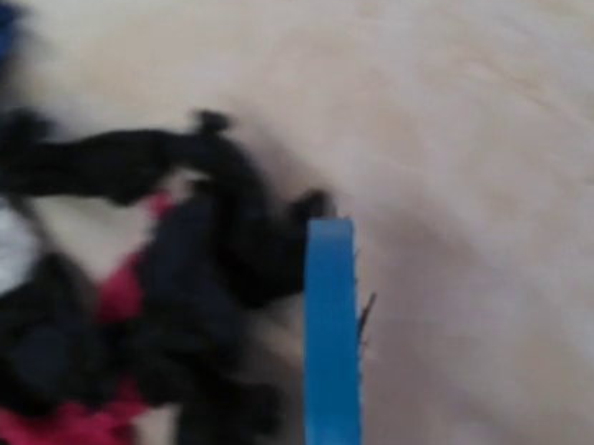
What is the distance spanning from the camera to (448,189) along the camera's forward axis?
0.710 feet

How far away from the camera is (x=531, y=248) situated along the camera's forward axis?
0.218m

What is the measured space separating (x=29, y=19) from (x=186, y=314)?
0.354 feet

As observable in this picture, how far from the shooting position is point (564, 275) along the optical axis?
21.8 centimetres

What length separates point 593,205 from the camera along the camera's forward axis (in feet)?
0.744

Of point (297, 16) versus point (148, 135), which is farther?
point (297, 16)

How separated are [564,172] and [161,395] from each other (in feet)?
0.480

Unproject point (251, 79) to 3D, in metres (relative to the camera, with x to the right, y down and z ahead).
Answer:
(-0.013, -0.042, 0.212)

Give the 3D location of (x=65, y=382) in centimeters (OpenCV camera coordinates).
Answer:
(-5.3, 3.6, 15.9)

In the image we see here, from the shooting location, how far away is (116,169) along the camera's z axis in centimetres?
18.5

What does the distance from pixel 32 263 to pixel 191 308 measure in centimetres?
4.9

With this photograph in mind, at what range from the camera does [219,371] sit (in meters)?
0.161

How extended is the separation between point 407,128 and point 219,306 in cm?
9.5

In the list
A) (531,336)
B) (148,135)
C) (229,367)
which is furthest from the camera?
(531,336)

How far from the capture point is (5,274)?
0.167 metres

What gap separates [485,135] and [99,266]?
0.404 feet

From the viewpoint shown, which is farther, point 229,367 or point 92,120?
point 92,120

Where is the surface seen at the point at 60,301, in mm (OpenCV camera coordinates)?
(-57, 19, 170)

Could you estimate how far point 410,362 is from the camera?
200 millimetres

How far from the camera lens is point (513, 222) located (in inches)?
8.60

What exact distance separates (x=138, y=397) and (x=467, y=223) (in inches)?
4.26

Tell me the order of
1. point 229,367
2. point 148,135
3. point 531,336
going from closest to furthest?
1. point 229,367
2. point 148,135
3. point 531,336

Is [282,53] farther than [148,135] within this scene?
Yes
